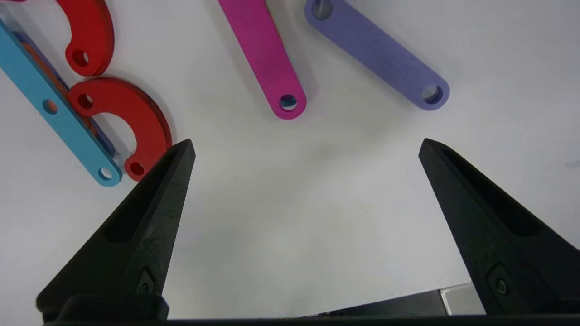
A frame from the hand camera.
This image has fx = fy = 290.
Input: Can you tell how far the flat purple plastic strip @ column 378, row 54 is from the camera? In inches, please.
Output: Approximately 5.8 in
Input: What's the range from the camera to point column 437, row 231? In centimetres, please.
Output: Approximately 19.1 cm
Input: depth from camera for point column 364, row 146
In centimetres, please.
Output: Approximately 17.3 cm
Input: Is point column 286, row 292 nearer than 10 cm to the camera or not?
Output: No
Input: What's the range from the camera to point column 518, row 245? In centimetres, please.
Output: Approximately 7.1 cm
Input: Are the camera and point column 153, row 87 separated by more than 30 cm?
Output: No
